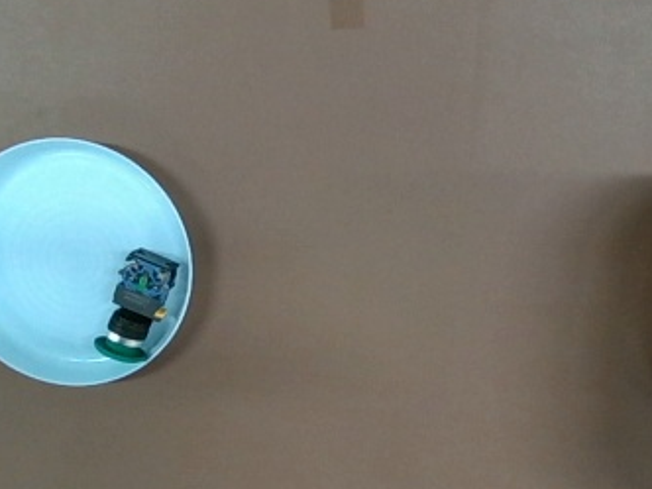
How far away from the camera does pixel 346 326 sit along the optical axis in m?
0.579

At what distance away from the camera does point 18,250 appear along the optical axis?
1.932 feet

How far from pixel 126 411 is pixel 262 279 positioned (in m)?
0.154

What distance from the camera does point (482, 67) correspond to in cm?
54.0

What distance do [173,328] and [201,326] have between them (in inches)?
1.13

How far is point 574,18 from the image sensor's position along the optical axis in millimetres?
529

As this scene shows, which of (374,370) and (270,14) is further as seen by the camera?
(374,370)

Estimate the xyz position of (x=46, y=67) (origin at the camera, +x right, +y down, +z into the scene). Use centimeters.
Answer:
(-20.4, -12.9, 56.8)

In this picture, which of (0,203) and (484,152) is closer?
(484,152)

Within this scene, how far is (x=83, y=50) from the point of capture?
56.3cm

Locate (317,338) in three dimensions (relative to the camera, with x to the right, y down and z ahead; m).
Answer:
(-0.006, 0.072, 0.583)

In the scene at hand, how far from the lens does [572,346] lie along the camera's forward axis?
1.857 ft

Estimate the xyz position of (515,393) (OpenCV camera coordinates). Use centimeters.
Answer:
(14.6, 11.5, 57.5)

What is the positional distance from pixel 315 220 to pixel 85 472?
27.8 centimetres

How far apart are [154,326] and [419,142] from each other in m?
0.240

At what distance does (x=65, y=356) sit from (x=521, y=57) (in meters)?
0.409

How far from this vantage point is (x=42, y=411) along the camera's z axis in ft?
2.008

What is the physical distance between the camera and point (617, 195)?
545mm

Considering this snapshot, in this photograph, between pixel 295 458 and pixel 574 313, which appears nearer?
pixel 574 313

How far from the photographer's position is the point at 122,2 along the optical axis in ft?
1.823

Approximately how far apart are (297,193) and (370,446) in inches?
8.09
